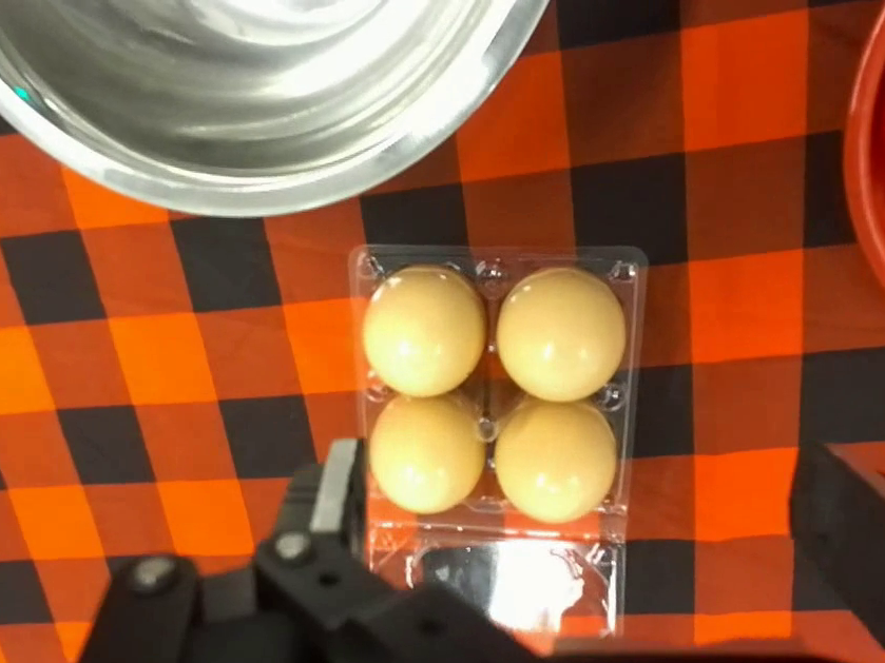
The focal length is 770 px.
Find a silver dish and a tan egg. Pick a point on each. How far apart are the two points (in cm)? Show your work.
Silver dish: at (230, 106), depth ≈ 26.2 cm
Tan egg: at (562, 323), depth ≈ 25.4 cm
Difference across the image ≈ 13.3 cm
Depth difference = 26.2 - 25.4 = 0.8 cm
Distance = √(difference across the image² + depth difference²) = √(13.3² + 0.8²) = 13.3 cm
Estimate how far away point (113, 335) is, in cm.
34.2
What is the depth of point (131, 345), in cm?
34.3
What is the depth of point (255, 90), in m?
0.272
